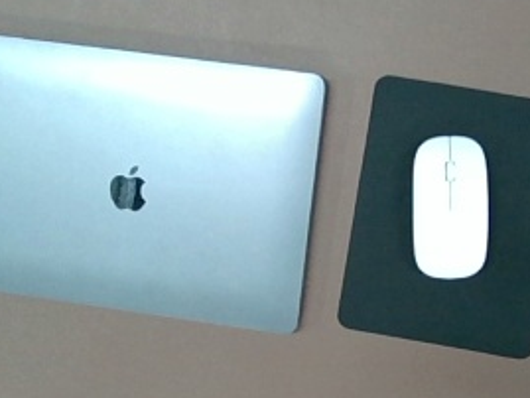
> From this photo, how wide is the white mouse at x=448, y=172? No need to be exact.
About 57 mm.
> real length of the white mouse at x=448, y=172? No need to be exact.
About 111 mm.
